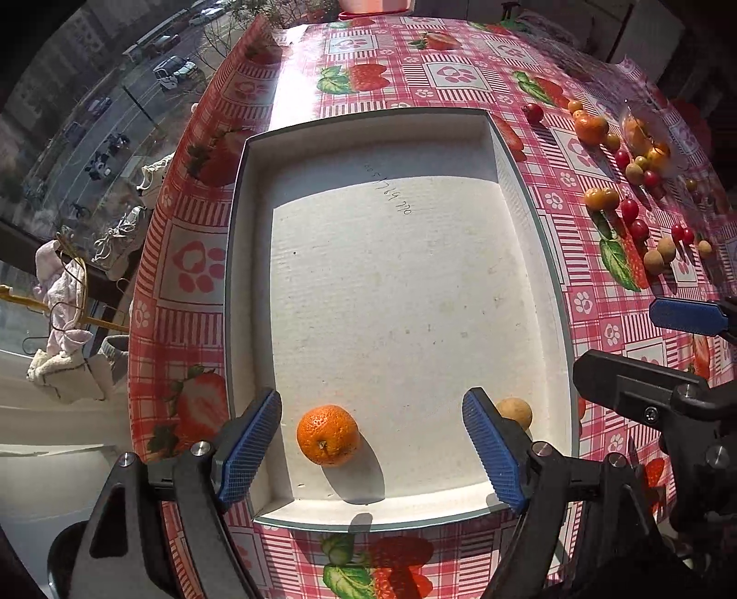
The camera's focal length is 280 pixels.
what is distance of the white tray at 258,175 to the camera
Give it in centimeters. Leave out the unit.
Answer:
21.2
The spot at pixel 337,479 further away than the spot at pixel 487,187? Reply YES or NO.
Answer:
NO.
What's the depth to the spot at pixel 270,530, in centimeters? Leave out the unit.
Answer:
16.2
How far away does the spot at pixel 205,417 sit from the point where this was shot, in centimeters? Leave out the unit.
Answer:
17.5
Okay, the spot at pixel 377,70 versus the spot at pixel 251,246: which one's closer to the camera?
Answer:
spot at pixel 251,246
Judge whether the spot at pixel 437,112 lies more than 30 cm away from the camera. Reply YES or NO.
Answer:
NO.
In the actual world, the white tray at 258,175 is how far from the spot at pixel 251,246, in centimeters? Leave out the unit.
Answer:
7.1
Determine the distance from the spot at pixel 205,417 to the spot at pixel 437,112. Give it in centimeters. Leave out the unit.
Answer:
30.3
